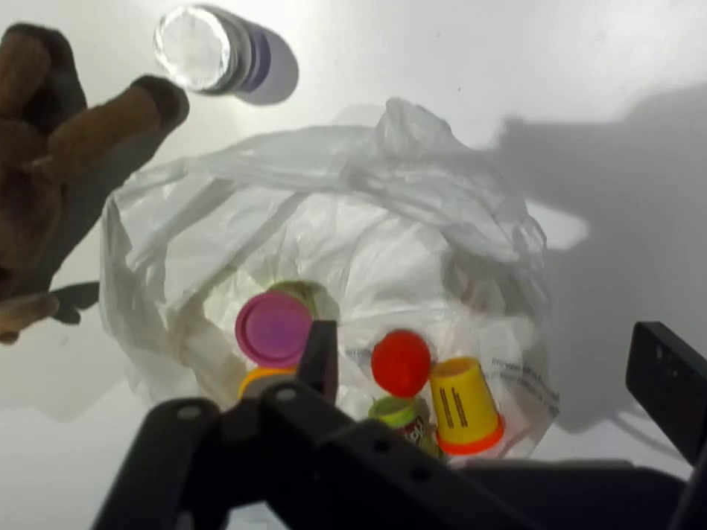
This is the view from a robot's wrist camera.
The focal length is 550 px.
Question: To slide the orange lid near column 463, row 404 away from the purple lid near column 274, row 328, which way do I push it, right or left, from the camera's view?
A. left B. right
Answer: B. right

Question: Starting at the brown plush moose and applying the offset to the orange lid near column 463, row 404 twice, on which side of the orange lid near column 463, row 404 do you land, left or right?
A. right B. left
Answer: A. right

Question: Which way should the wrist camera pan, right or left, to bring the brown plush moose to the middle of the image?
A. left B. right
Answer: A. left

